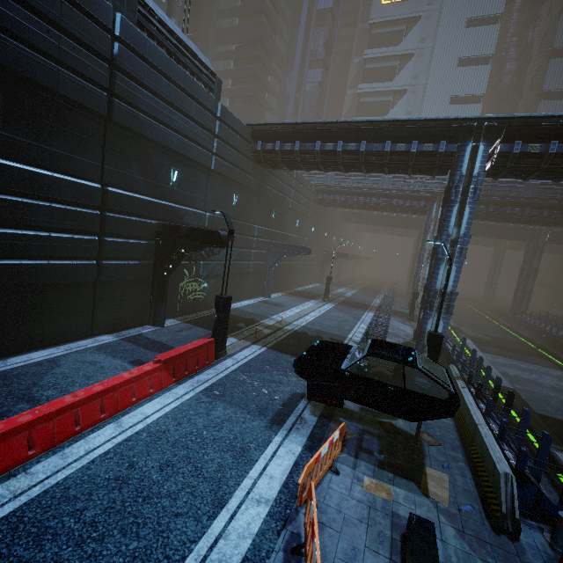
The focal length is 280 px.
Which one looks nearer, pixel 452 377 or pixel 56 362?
pixel 56 362

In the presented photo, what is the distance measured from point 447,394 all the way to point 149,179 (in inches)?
527

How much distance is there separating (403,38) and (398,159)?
53228 millimetres

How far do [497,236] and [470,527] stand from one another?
43.7 metres

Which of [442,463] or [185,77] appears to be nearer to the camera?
[442,463]

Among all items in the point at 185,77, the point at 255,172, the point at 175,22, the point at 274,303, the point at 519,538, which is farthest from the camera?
the point at 175,22

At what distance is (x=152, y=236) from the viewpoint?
1289cm

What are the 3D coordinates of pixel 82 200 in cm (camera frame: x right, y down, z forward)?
(-698, -285, 987)

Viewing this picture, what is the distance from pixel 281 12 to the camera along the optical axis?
153ft

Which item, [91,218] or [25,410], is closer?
[25,410]

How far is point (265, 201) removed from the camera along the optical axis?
22.5m

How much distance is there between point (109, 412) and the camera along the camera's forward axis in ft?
22.3

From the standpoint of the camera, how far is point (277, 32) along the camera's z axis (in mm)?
46656

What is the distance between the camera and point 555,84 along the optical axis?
42.6 m

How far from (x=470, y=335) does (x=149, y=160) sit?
29849 mm

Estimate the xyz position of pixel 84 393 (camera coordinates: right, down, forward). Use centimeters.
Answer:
(-444, 253, 636)

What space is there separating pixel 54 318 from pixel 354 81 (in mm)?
66521

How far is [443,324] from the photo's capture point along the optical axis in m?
15.0

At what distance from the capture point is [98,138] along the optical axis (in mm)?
10195

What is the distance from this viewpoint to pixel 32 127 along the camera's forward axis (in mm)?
8422

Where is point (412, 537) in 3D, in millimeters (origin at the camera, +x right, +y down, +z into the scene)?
(2126, 4160, 4582)

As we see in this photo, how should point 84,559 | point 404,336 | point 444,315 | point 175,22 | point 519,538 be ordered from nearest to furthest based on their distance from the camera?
point 84,559, point 519,538, point 444,315, point 404,336, point 175,22

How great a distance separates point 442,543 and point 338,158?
1688cm
